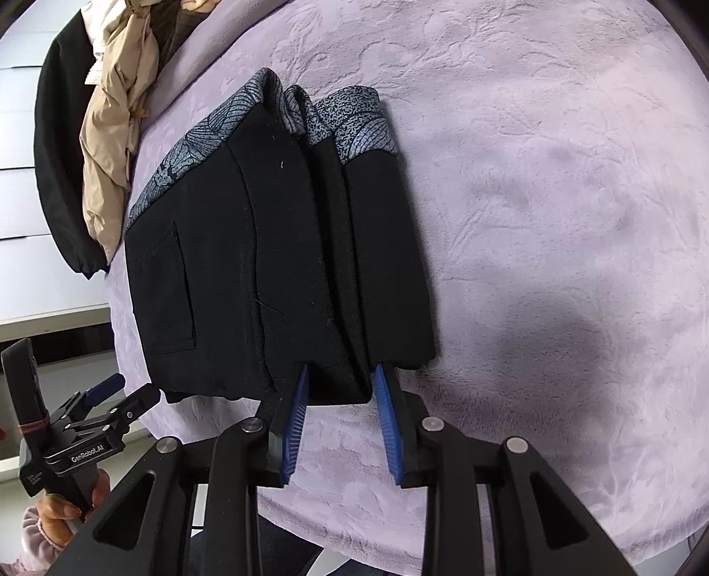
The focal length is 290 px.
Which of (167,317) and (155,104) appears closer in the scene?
(167,317)

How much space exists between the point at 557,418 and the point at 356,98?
0.211 m

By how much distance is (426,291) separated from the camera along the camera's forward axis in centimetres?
14.2

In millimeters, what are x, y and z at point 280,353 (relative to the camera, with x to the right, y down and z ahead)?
(-37, 33, 139)

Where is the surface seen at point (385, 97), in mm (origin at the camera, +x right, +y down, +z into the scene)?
(22, -124, 157)

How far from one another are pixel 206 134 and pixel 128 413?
0.213m

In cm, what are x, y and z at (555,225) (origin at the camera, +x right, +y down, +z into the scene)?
(10.0, -3.2, 11.5)

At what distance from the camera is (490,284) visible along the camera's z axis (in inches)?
5.28

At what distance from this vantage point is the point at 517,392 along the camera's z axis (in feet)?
0.410

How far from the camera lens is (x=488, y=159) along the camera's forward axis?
0.131 m

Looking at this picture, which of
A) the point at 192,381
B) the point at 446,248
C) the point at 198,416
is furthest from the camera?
the point at 198,416

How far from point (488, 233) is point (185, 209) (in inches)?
7.81

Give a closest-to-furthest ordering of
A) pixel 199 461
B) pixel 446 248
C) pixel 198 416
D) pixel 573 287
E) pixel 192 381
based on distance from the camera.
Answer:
pixel 199 461
pixel 573 287
pixel 446 248
pixel 192 381
pixel 198 416

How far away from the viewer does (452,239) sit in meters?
0.145

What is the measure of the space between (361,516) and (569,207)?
0.251 metres

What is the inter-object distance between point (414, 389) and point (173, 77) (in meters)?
0.472

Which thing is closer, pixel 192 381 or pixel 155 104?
pixel 192 381

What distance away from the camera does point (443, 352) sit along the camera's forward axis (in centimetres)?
14.7

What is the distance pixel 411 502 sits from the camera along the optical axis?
6.16 inches

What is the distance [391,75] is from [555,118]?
107 millimetres

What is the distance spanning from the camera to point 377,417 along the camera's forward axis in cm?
16.7

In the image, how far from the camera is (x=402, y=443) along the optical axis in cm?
7.1

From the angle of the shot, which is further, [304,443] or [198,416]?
[198,416]
